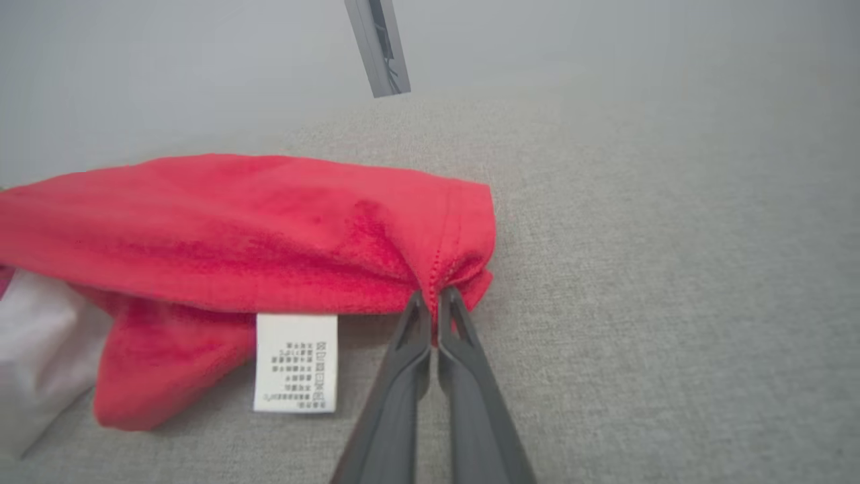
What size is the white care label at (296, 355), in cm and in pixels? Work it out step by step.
Physical span ≈ 3.1 cm
Endpoints: (294, 412), (298, 315)
Span in pixels = sqrt((298 - 294)^2 + (412 - 315)^2) = 97 px
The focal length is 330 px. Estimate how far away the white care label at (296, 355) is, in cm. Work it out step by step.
Depth = focal length * physical span / span in pixels = 330 * 3.1 / 97 = 10.5 cm
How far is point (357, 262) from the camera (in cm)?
11.6
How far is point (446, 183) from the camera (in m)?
0.142
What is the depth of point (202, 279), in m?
0.116
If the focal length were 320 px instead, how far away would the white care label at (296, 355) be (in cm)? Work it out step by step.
Depth = focal length * physical span / span in pixels = 320 * 3.1 / 97 = 10.2 cm
